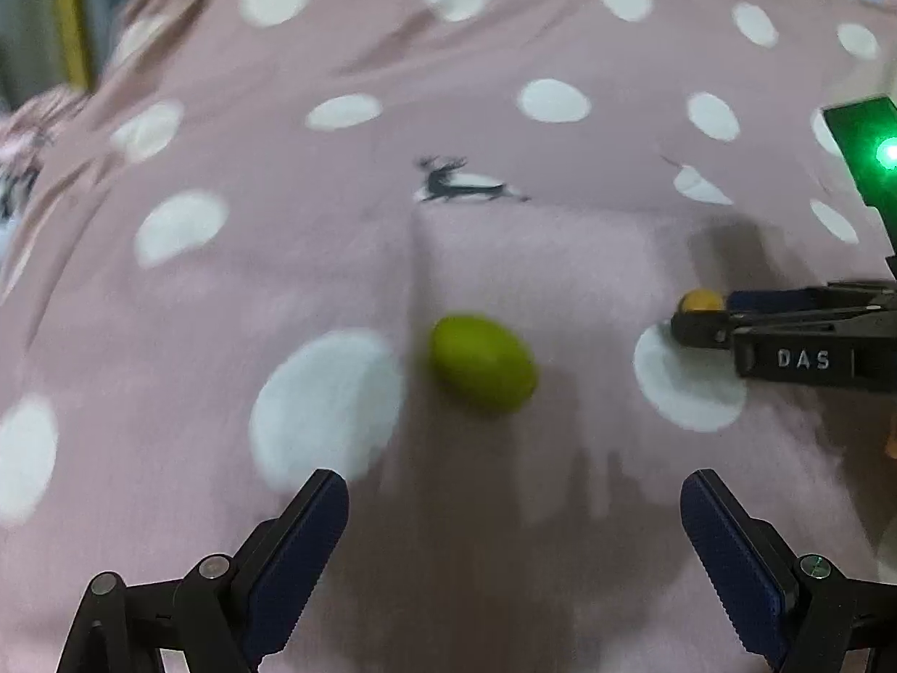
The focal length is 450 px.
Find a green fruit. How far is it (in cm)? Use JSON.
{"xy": [481, 362], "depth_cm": 17.9}
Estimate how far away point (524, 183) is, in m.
0.31
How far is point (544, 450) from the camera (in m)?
0.19
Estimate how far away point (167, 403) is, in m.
0.16
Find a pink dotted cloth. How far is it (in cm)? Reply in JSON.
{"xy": [239, 257], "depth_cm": 22.0}
